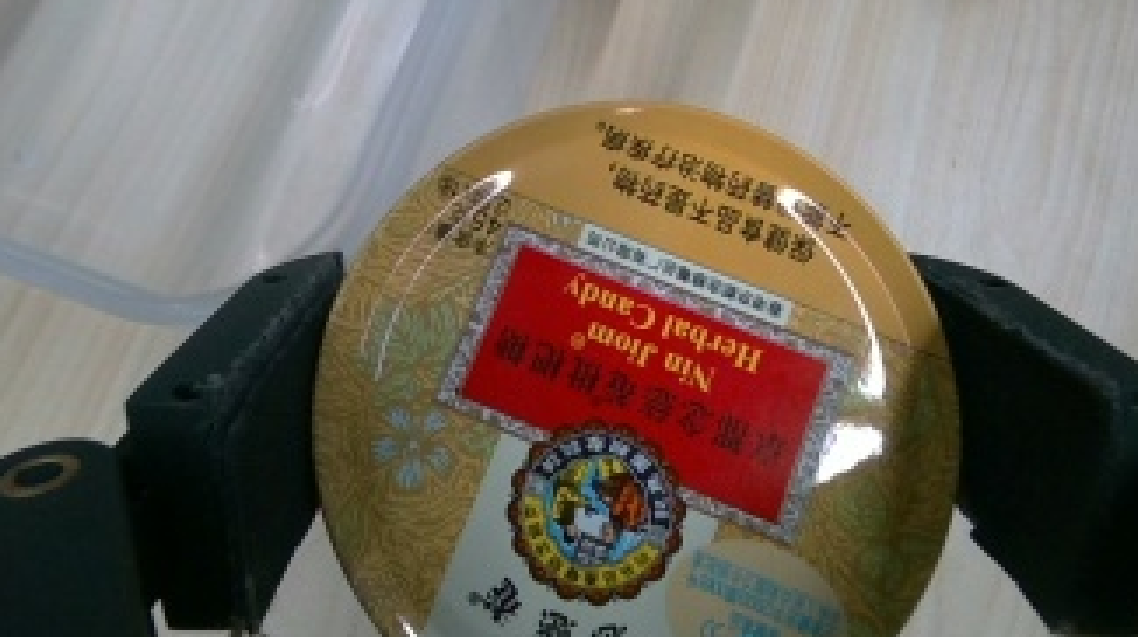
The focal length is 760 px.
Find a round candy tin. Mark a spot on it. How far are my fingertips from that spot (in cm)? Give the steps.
Where the fingertips would meet: pixel (618, 303), depth: about 11.4 cm
Round candy tin: pixel (639, 435), depth: about 7.8 cm
Ahead = object depth - fingertip depth = 7.8 - 11.4 = -3.6 cm
Right of the fingertips: about -0.1 cm
Down from the fingertips: about 1.1 cm
Distance = sqrt(ahead^2 + right^2 + down^2) = sqrt((-3.6)^2 + (-0.1)^2 + 1.1^2) = 3.8 cm
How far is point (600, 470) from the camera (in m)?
0.08
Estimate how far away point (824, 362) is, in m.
0.08
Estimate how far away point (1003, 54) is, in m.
0.24
